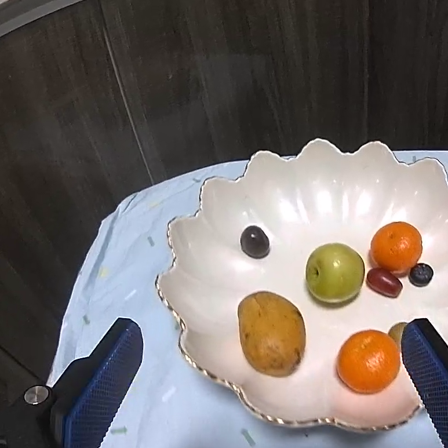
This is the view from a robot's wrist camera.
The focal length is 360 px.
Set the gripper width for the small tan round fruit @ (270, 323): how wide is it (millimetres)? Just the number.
46
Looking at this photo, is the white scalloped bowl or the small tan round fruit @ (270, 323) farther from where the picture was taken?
white scalloped bowl
